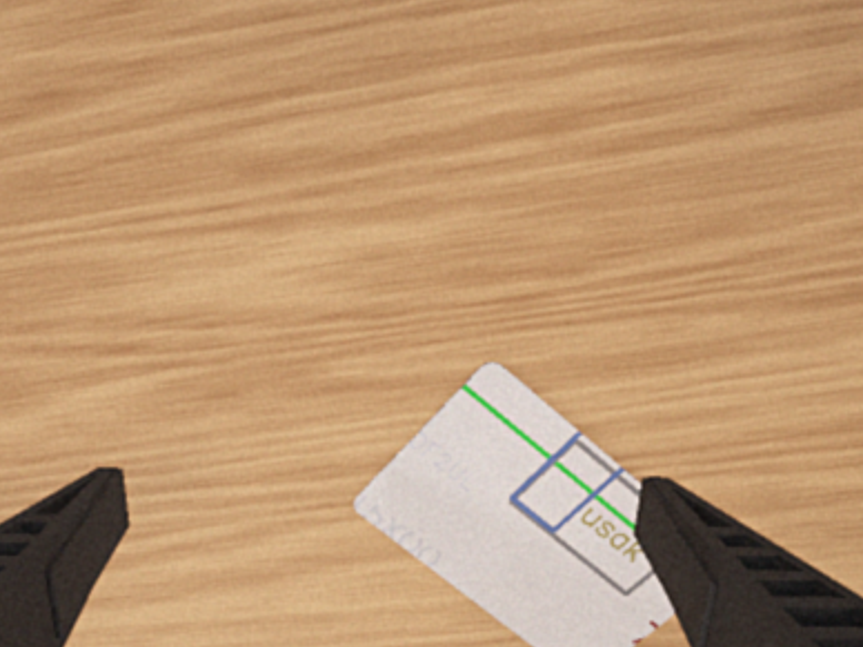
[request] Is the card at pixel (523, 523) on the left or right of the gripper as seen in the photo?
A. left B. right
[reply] B. right
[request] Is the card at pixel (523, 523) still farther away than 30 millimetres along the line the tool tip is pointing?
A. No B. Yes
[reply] B. Yes
